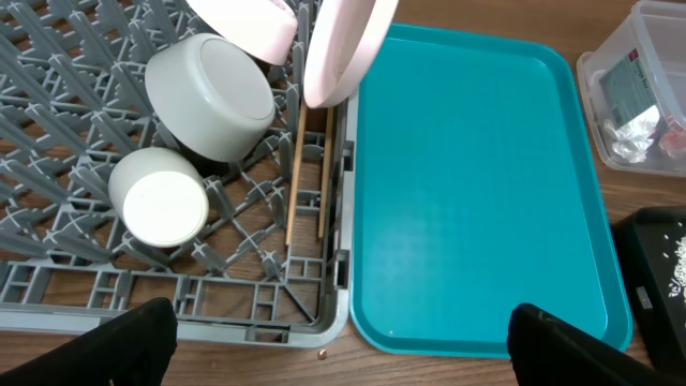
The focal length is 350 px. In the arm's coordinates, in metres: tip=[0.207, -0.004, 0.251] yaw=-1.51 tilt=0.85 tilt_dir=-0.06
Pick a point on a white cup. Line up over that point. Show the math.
White cup: pixel (161, 204)
Going straight down, the gripper lands at: (308, 328)
Gap right in the picture ≈ -0.109 m
Gap up in the picture ≈ 0.080 m
Picture right, in the arm's axes = (cos(yaw), sin(yaw)) = (cos(-1.51), sin(-1.51)) = (0.061, -0.998)
Picture up, in the arm's axes = (-sin(yaw), cos(yaw)) = (0.998, 0.061)
Move = gap right × picture right + gap up × picture up = -0.109 × (0.061, -0.998) + 0.080 × (0.998, 0.061) = (0.073, 0.114) m
Goal = tip + move = (0.207, -0.004) + (0.073, 0.114) = (0.280, 0.110) m
Length of the move = √(0.073² + 0.114²) = 0.135 m
Lined up to begin with (within 0.02 m)? 0.135 ≥ 0.02, so no
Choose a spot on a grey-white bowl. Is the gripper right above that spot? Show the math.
Grey-white bowl: pixel (209, 95)
Going straight down, the gripper lands at: (308, 328)
Gap right in the picture ≈ -0.088 m
Gap up in the picture ≈ 0.168 m
Picture right, in the arm's axes = (cos(yaw), sin(yaw)) = (cos(-1.51), sin(-1.51)) = (0.061, -0.998)
Picture up, in the arm's axes = (-sin(yaw), cos(yaw)) = (0.998, 0.061)
Move = gap right × picture right + gap up × picture up = -0.088 × (0.061, -0.998) + 0.168 × (0.998, 0.061) = (0.162, 0.098) m
Goal = tip + move = (0.207, -0.004) + (0.162, 0.098) = (0.369, 0.094) m
Length of the move = √(0.162² + 0.098²) = 0.189 m
Lined up (within 0.02 m)? 0.189 ≥ 0.02, so no
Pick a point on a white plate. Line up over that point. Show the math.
White plate: pixel (342, 48)
Going straight down, the gripper lands at: (308, 328)
Gap right in the picture ≈ 0.020 m
Gap up in the picture ≈ 0.270 m
Picture right, in the arm's axes = (cos(yaw), sin(yaw)) = (cos(-1.51), sin(-1.51)) = (0.061, -0.998)
Picture up, in the arm's axes = (-sin(yaw), cos(yaw)) = (0.998, 0.061)
Move = gap right × picture right + gap up × picture up = 0.020 × (0.061, -0.998) + 0.270 × (0.998, 0.061) = (0.271, -0.003) m
Goal = tip + move = (0.207, -0.004) + (0.271, -0.003) = (0.478, -0.007) m
Length of the move = √(0.271² + (-0.003)²) = 0.271 m
Lined up to begin with (within 0.02 m)? 0.271 ≥ 0.02, so no
